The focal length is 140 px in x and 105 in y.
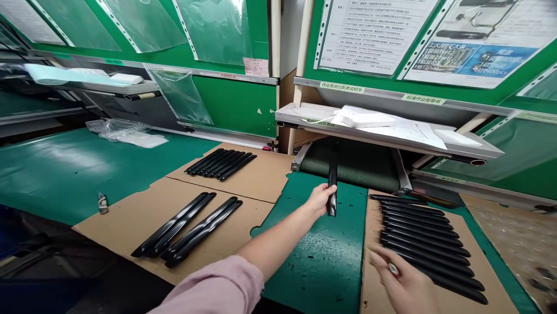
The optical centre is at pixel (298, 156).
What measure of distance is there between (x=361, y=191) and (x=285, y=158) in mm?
416

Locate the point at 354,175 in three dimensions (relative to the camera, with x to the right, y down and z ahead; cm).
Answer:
(24.6, 10.8, 60.3)

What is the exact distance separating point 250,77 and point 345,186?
69.8 centimetres

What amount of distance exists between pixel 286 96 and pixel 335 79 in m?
0.232

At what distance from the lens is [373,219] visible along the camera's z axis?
504mm

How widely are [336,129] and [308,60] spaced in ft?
0.948

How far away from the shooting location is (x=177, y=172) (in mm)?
615

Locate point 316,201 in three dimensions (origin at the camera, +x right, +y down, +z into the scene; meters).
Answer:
(0.048, 0.155, 0.363)

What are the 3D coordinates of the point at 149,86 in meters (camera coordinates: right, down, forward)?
(-0.686, -0.431, 0.638)

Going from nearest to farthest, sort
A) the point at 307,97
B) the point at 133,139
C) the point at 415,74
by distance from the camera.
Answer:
the point at 415,74, the point at 307,97, the point at 133,139

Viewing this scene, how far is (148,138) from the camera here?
0.822 metres

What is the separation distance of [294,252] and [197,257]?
0.857 ft

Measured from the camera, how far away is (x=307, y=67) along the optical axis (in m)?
0.433

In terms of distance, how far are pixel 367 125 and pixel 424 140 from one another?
0.503 feet

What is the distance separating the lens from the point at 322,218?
485 mm

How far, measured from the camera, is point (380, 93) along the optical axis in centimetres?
42.5

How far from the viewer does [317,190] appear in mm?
406

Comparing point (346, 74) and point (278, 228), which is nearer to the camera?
point (278, 228)

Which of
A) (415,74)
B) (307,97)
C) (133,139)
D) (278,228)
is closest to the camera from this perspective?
(278,228)

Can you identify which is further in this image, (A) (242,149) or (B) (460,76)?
(A) (242,149)

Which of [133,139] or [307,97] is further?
[133,139]

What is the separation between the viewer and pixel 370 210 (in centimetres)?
53.6

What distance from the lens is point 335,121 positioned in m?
0.408
